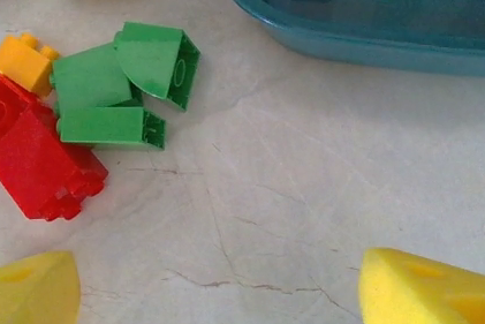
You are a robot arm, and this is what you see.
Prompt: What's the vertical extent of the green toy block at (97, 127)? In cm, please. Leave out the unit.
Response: 3.1

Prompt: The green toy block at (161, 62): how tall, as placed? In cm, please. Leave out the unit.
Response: 3.2

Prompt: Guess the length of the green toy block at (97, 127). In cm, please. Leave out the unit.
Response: 4.8

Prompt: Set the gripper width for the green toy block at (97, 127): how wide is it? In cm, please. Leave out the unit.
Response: 1.7

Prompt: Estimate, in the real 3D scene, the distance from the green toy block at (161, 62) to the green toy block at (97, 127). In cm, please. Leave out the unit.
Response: 4.0

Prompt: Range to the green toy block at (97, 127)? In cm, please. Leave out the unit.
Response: 19.7

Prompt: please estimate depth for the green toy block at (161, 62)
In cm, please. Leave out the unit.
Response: 19.6

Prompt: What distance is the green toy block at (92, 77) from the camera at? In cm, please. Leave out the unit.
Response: 22.0

